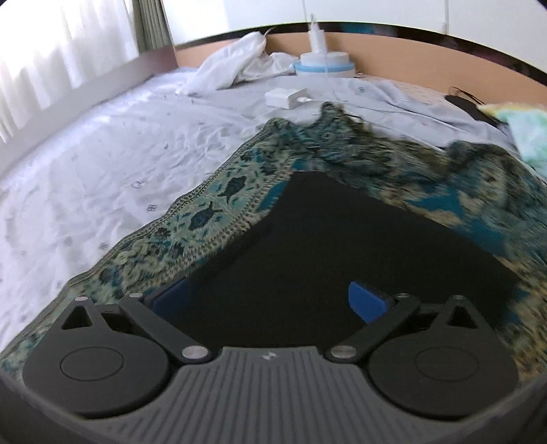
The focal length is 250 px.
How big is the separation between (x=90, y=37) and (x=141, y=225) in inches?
48.04

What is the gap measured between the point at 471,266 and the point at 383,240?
74mm

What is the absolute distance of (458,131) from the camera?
291 millimetres

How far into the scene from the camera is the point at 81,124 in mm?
735

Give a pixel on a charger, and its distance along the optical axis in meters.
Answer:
(285, 96), 0.391 meters

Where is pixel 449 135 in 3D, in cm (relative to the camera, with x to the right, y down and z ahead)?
(25.6, -11.8, 28.5)

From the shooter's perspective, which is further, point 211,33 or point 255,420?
point 211,33

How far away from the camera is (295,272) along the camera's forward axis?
183 mm

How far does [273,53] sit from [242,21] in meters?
0.23

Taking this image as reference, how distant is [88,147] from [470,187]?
0.74 m

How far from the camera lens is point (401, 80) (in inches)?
19.23

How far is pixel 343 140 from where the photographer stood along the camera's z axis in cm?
25.5

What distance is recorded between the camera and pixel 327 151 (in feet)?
0.85

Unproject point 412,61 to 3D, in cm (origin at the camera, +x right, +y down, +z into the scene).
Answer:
(33.0, -36.2, 44.0)

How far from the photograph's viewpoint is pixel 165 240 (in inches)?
9.19

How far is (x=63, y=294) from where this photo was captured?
20.1 cm

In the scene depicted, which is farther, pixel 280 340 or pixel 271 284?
pixel 271 284

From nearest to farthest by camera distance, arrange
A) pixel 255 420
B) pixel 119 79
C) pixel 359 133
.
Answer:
pixel 255 420, pixel 359 133, pixel 119 79

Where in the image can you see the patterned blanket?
[204, 218]
